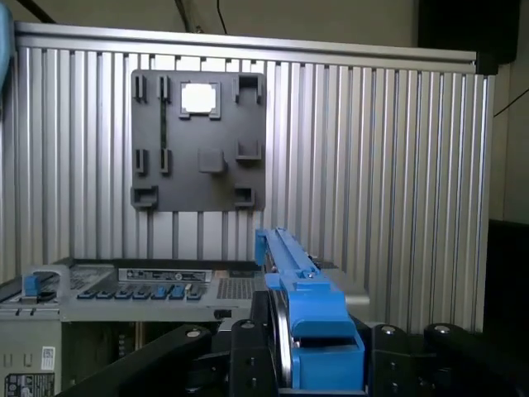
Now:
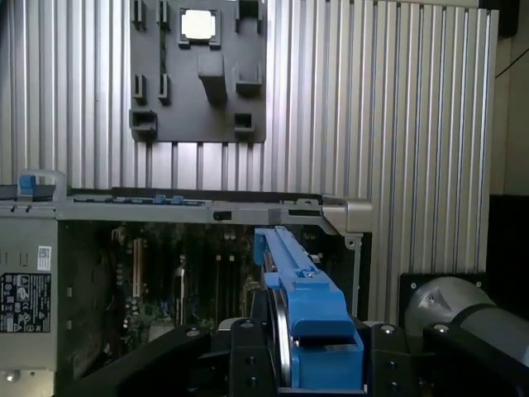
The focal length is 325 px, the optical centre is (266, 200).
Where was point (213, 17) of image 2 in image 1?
[213, 90]
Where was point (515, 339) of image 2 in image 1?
out of view
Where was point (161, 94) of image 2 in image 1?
[162, 169]
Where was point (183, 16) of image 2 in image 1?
[183, 90]
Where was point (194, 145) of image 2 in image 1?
[195, 213]
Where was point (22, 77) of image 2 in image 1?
[26, 149]
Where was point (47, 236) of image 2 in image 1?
[51, 336]
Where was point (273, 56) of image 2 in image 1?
[272, 124]
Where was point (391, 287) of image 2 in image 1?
hidden
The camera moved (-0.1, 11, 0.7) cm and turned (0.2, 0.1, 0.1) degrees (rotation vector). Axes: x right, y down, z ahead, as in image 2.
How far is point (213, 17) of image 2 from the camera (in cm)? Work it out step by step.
Match in image 1: (213, 90)
Lens distortion: small
Corrected for the turn = (213, 90) rotated by (-0.2, -0.1, -0.1) degrees = (212, 91)
Disparity in y = 91 - 17 = 74 px
Pixels from centre = 91 - 200 = -109 px
Depth = (focal length · move down - pixels from centre · move ahead) / disparity = (325 · 11 - (-109) · 0.7) / 74 = (3575 - (-76.3)) / 74 = 3651.3 / 74 = 49.3 cm
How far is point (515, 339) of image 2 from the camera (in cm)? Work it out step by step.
Match in image 1: out of view, so can't triangulate
Estimated depth ≈ 38.2 cm
